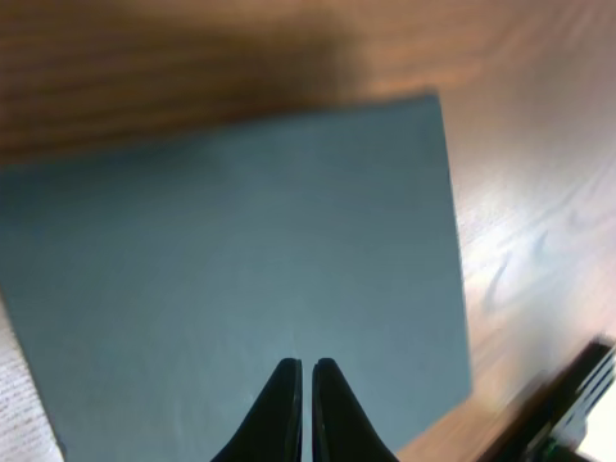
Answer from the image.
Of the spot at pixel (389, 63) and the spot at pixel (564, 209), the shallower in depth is the spot at pixel (389, 63).
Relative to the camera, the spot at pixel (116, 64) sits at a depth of 20.5 cm.
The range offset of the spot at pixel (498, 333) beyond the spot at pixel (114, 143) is 22.3 cm.
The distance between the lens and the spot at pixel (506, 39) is 37.4 cm.
